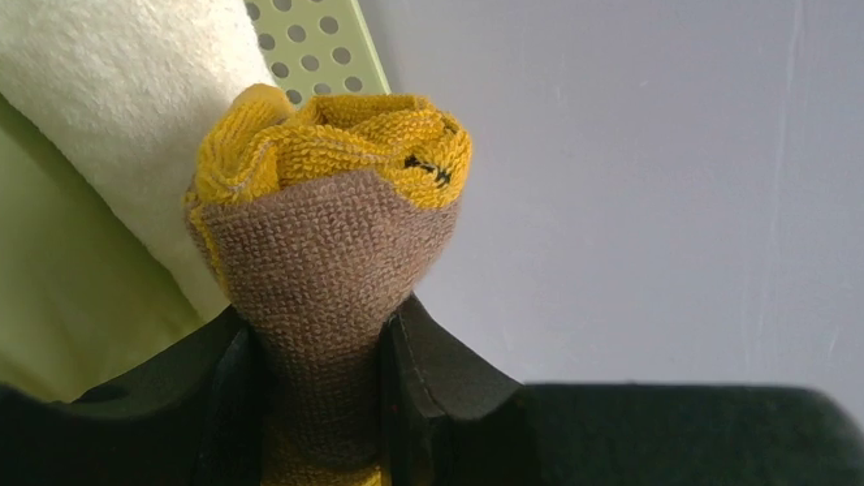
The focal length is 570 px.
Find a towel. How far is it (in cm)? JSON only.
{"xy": [107, 37], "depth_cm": 14.4}
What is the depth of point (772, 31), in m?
0.20
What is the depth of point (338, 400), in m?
0.11
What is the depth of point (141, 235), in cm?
20.2
